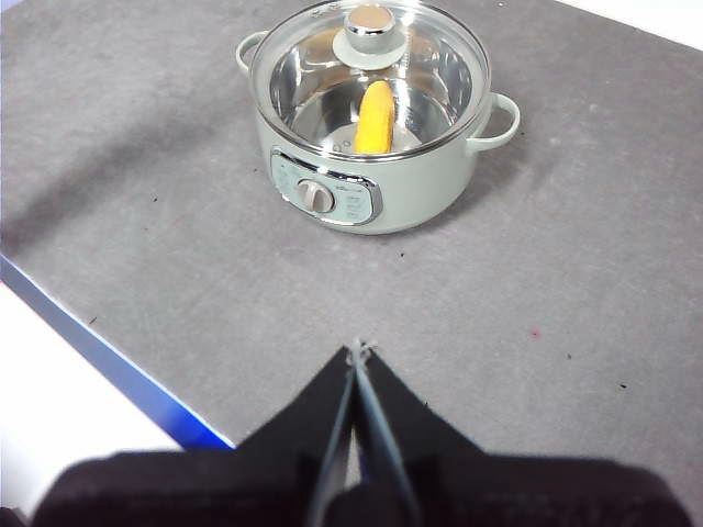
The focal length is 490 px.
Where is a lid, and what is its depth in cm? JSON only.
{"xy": [370, 66], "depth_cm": 45.9}
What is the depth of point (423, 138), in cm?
58.0
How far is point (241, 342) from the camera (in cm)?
49.5
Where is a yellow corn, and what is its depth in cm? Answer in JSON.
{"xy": [374, 116], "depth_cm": 54.8}
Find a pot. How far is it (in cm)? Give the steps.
Position in the image: (406, 187)
Opposite edges: (267, 163), (487, 55)
Apparent size = sqrt((487 - 267)^2 + (163 - 55)^2) = 245 px
Actual size ≈ 24.4 cm
Distance = focal length * actual size / apparent size = 490 * 24.4 / 245 = 48.8 cm
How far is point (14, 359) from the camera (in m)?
0.49
